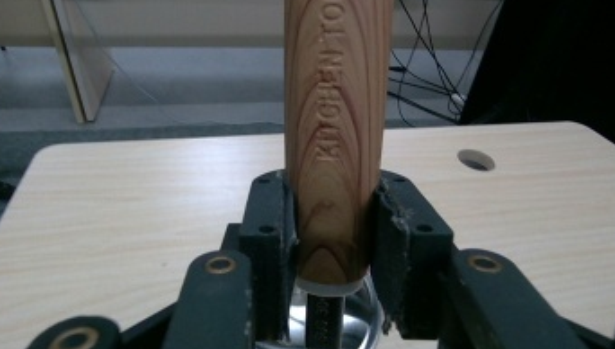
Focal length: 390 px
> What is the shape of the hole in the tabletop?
Round.
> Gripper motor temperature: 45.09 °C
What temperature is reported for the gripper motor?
45.09 °C
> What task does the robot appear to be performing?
The robot appears to be gripping a kitchen utensil by its handle above a table.
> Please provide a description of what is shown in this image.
A dark two-fingered gripper holds a brown wooden handle with lettering pressed into it, attached to a shiny metal part, over a pale wood-grain table with cables in the background.
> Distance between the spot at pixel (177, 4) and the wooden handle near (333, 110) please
They're about 139.2 cm apart.
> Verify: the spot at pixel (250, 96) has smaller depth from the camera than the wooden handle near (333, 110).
Nope.
